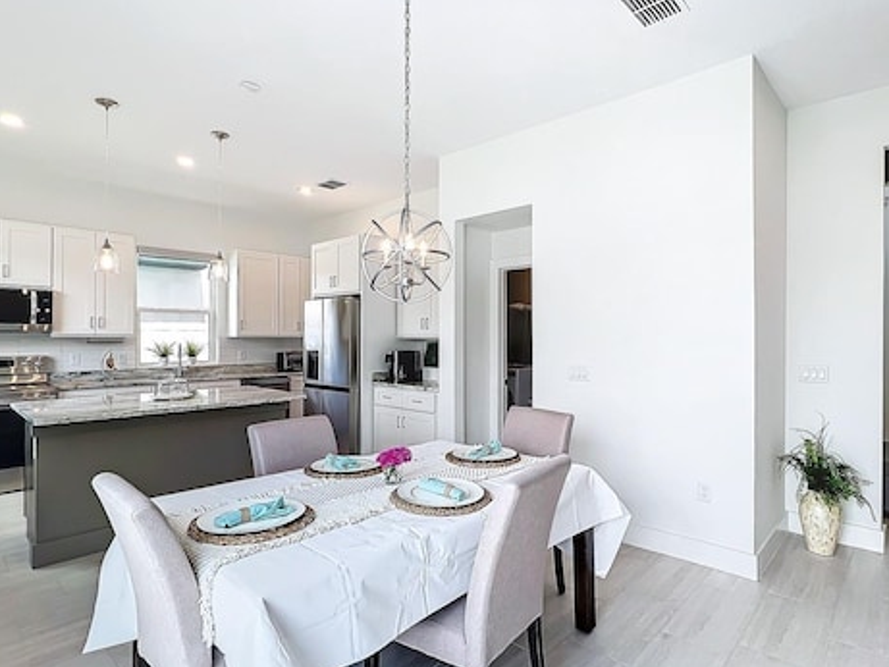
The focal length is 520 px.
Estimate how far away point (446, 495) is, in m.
1.887
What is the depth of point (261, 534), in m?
1.559
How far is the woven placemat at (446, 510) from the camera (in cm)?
179.3
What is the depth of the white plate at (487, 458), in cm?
244.2
